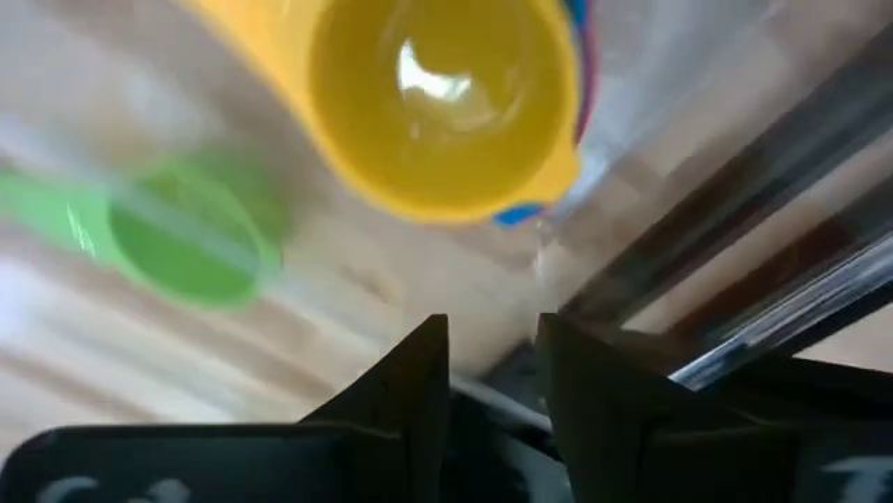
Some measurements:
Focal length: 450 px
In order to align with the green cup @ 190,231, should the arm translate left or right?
My answer: left.

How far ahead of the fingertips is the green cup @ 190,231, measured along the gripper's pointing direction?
Roughly 10.9cm ahead of the tips.

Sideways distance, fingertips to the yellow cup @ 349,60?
Best guess: 4.0cm left.

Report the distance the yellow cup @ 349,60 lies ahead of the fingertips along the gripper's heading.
4.8cm ahead.

